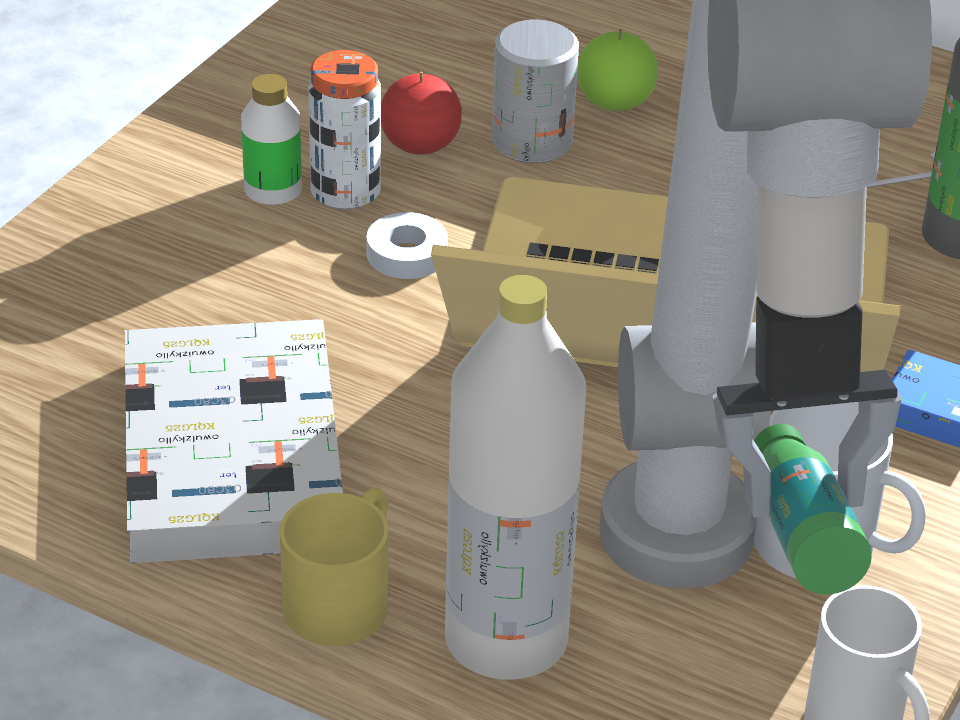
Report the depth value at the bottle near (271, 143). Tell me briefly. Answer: Looks like 2.04 meters.
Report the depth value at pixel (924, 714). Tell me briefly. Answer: Looks like 1.54 meters.
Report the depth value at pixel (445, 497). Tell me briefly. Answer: Looks like 1.80 meters.
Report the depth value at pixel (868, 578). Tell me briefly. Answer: Looks like 1.75 meters.
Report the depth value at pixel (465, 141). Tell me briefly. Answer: Looks like 2.17 meters.
